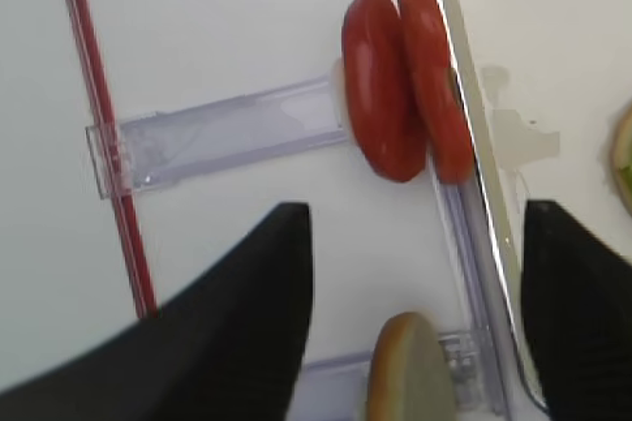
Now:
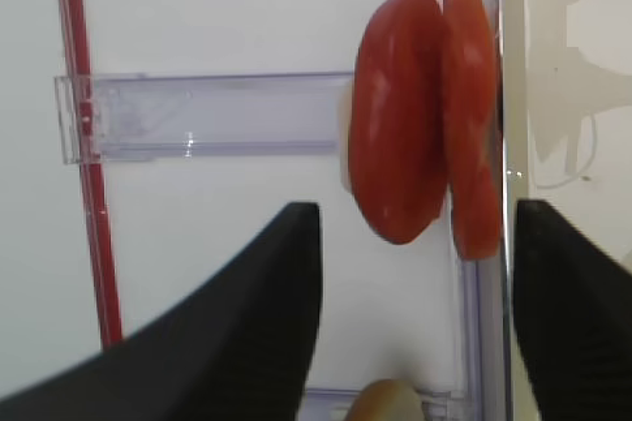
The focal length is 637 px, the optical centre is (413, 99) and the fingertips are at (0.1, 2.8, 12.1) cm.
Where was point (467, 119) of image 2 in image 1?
[431, 68]
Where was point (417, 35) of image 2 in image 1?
[383, 20]
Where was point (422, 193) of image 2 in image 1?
[408, 146]
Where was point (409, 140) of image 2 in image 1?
[391, 93]
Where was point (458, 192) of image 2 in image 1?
[435, 125]
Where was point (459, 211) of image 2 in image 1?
[438, 143]
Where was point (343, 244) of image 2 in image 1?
[348, 218]
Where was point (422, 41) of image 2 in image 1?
[387, 26]
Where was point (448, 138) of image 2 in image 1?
[419, 92]
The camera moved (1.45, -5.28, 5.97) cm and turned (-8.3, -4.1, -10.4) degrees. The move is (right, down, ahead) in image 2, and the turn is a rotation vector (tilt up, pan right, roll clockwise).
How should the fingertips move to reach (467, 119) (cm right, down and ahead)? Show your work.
Match in image 1: (431, 68)
Lens distortion: small
Corrected for the turn = (431, 68) rotated by (8.3, 4.1, 10.4) degrees = (491, -18)
Parallax in y = -18 - 119 = -137 px
Pixels from centre = -18 - 99 = -117 px
Depth = (focal length * move down - pixels from centre * move ahead) / parallax = (637 * (-5.28) - (-117) * 5.97) / (-137) = (-3363.36 - (-698.49)) / (-137) = -2664.87 / (-137) = 19.5 cm
Right of the camera = (x - centre x) * depth / focal length = (467 - 413) * 19.5 / 637 = 1.7 cm
Down from the camera = (y - centre y) * depth / focal length = (119 - 99) * 19.5 / 637 = 0.6 cm
From the fingertips = (right, down, depth) - fingertips = (1.7, 0.6, 19.5) - (0.1, 2.8, 12.1) = (1.6, -2.2, 7.4) cm
Would the fingertips close on that exact spot? no
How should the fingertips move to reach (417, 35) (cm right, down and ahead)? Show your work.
Match in image 1: (383, 20)
Lens distortion: small
Corrected for the turn = (383, 20) rotated by (8.3, 4.1, 10.4) degrees = (452, -76)
Parallax in y = -76 - 35 = -111 px
Pixels from centre = -76 - 99 = -175 px
Depth = (focal length * move down - pixels from centre * move ahead) / parallax = (637 * (-5.28) - (-175) * 5.97) / (-111) = (-3363.36 - (-1044.75)) / (-111) = -2318.61 / (-111) = 20.9 cm
Right of the camera = (x - centre x) * depth / focal length = (417 - 413) * 20.9 / 637 = 0.1 cm
Down from the camera = (y - centre y) * depth / focal length = (35 - 99) * 20.9 / 637 = -2.1 cm
From the fingertips = (right, down, depth) - fingertips = (0.1, -2.1, 20.9) - (0.1, 2.8, 12.1) = (0.0, -4.9, 8.8) cm
Would the fingertips close on that exact spot? no
